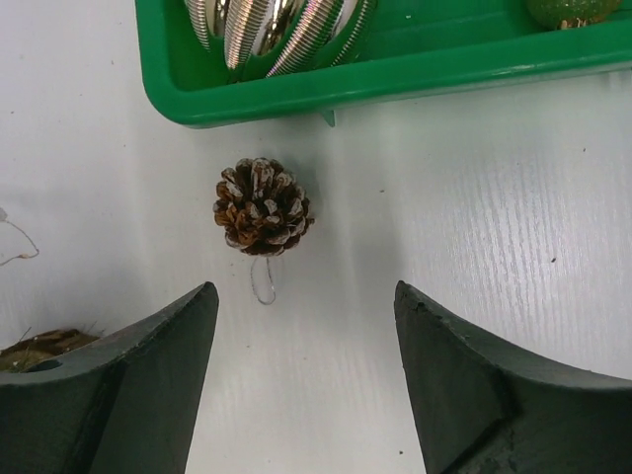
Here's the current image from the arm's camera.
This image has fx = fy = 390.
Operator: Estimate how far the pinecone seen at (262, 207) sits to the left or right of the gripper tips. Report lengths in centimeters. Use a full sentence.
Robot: The left-right offset of the pinecone seen at (262, 207) with respect to the end effector is 2cm to the left.
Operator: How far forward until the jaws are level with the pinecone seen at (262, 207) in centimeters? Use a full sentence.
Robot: The pinecone seen at (262, 207) lies ahead of the gripper tips, along the gripper axis, by 4cm.
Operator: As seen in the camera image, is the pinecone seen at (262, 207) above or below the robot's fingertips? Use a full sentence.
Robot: The pinecone seen at (262, 207) appears above the robot's fingertips in the camera image.
